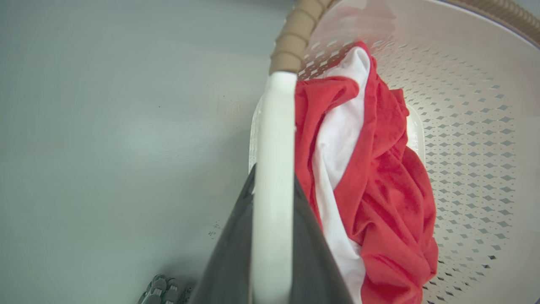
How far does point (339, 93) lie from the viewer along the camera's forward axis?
12.4 cm

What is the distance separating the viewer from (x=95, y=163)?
293 mm

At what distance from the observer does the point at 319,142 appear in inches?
4.92

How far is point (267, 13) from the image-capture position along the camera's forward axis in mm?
285

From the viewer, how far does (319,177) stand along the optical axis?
125 mm

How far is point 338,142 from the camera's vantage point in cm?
13.1

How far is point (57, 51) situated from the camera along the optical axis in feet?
0.852
